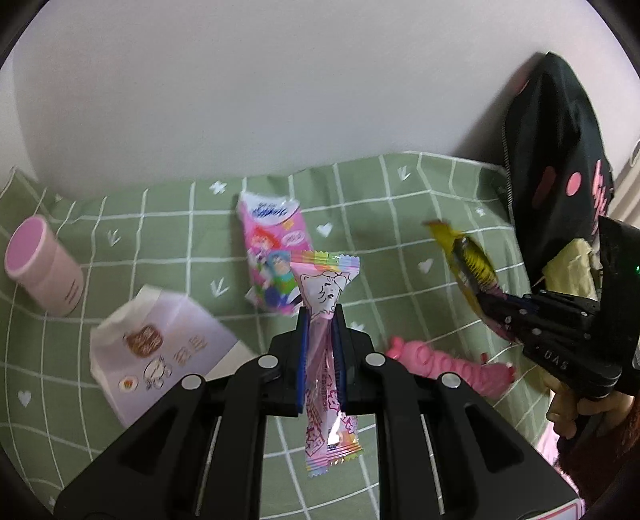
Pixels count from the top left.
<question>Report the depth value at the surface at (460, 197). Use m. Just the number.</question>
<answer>0.240</answer>
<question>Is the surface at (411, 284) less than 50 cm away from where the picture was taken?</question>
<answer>yes</answer>
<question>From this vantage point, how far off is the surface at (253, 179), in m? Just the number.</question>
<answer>0.222</answer>
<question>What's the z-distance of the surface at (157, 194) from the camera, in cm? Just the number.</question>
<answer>18.6</answer>
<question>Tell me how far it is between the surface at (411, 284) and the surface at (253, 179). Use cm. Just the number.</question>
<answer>18.1</answer>
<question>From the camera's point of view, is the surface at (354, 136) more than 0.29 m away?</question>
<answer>no</answer>
